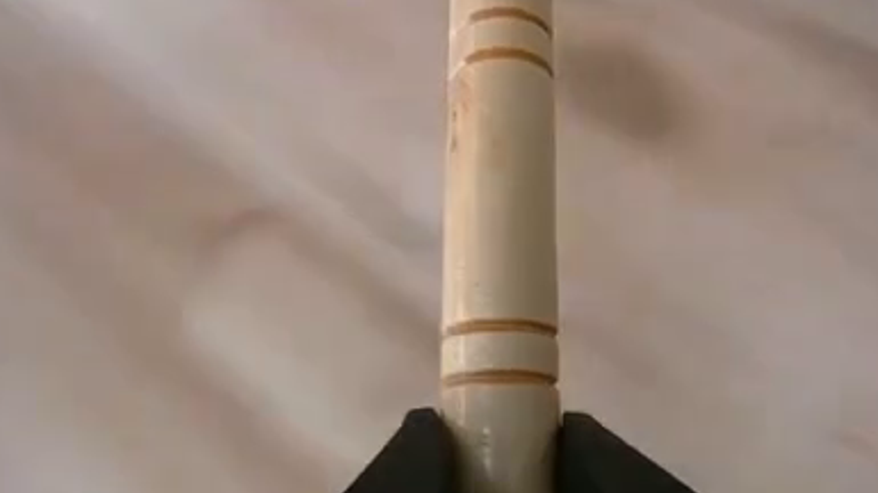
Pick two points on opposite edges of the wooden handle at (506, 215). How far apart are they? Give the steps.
True size ≈ 1.6 cm
Endpoints: (445, 215), (555, 215)
Size in pixels = 555 - 445 = 110 px
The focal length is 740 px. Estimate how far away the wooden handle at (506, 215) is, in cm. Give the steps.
Depth = focal length × true size / size in pixels = 740 × 1.6 / 110 = 10.8 cm
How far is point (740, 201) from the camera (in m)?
0.158
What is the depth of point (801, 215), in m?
0.154
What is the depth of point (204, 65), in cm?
19.7
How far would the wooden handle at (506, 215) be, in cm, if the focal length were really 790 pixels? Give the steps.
Depth = focal length × true size / size in pixels = 790 × 1.6 / 110 = 11.5 cm
